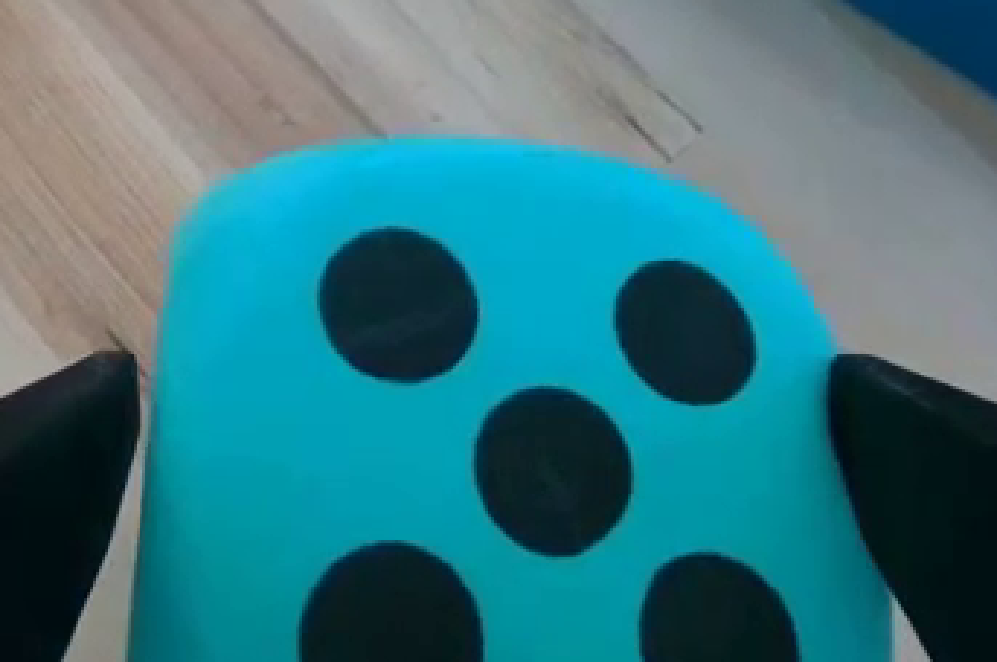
the turquoise die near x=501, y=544 distance from fingertips	2.2 cm
